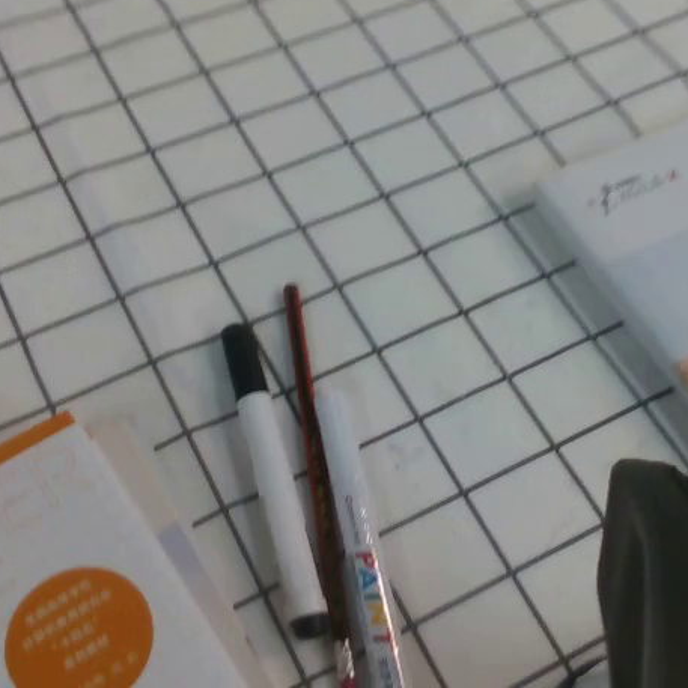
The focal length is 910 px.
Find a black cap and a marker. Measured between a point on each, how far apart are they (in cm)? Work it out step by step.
Black cap: at (240, 345), depth ≈ 40.7 cm
Marker: at (307, 613), depth ≈ 35.2 cm
Offset across the image ≈ 10.8 cm
Depth offset = 40.7 - 35.2 = 5.5 cm
Total distance = √(offset across the image² + depth offset²) = √(10.8² + 5.5²) = 12.1 cm
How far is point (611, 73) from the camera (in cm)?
51.8
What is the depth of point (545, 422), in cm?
41.1
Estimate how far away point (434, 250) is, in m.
0.453
